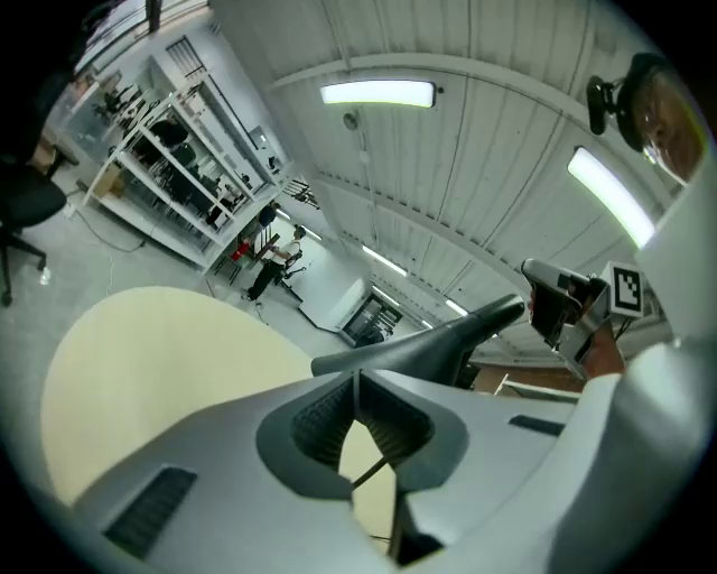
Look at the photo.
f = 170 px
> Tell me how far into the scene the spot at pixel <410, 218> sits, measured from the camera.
241 centimeters.
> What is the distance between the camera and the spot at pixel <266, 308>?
342 centimeters.
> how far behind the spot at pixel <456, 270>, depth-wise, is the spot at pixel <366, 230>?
118 centimeters.
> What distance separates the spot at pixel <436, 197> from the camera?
198 centimeters.
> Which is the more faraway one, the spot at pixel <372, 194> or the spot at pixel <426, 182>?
The spot at pixel <372, 194>.
